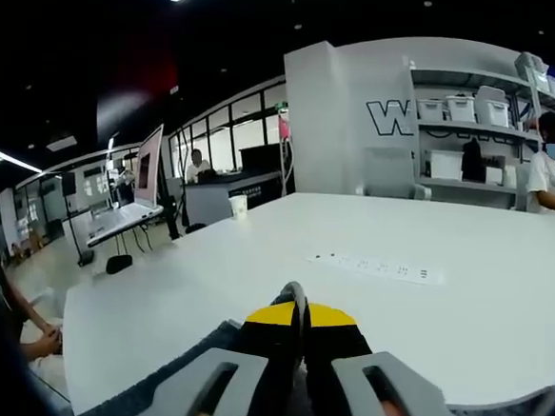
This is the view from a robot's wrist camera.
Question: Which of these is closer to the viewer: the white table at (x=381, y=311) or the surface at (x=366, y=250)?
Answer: the white table at (x=381, y=311)

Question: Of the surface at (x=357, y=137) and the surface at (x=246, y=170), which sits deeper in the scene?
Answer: The surface at (x=246, y=170).

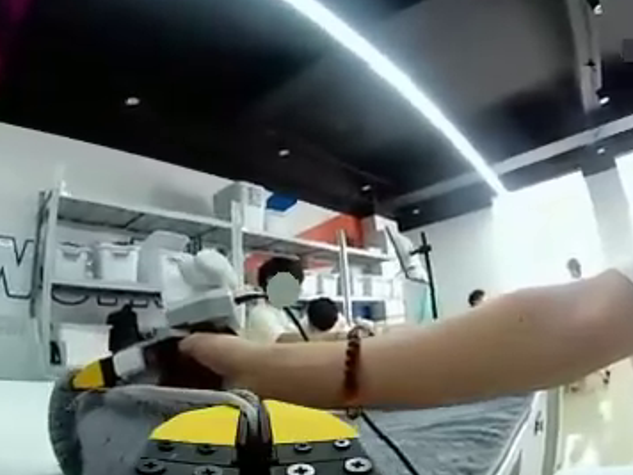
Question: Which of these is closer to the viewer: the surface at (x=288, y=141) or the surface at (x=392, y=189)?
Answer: the surface at (x=288, y=141)

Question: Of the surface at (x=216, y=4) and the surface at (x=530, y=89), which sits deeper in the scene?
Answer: The surface at (x=530, y=89).

